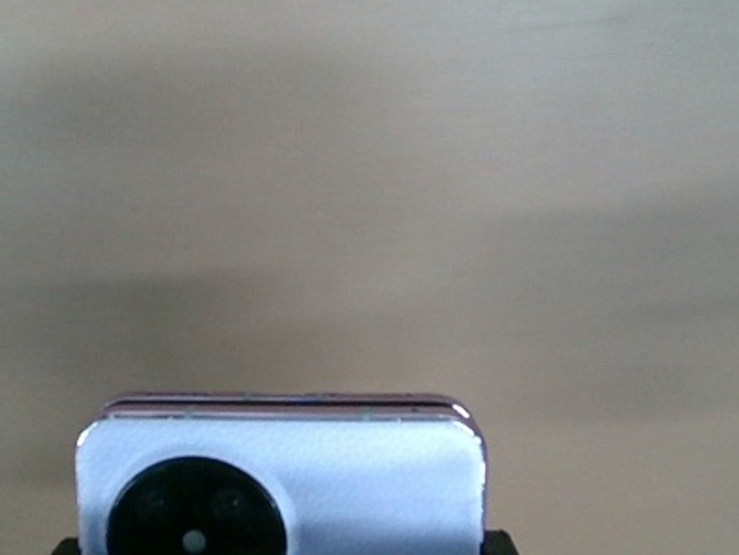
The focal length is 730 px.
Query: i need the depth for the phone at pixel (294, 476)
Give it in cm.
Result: About 13 cm.
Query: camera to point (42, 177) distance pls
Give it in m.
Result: 0.27 m from the camera.
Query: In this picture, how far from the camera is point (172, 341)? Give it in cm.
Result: 30 cm or so.
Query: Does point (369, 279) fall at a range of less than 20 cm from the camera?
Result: Nope.
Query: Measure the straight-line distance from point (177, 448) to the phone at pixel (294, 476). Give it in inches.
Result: About 1 in apart.
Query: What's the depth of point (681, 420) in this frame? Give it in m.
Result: The camera is 0.32 m from point (681, 420).
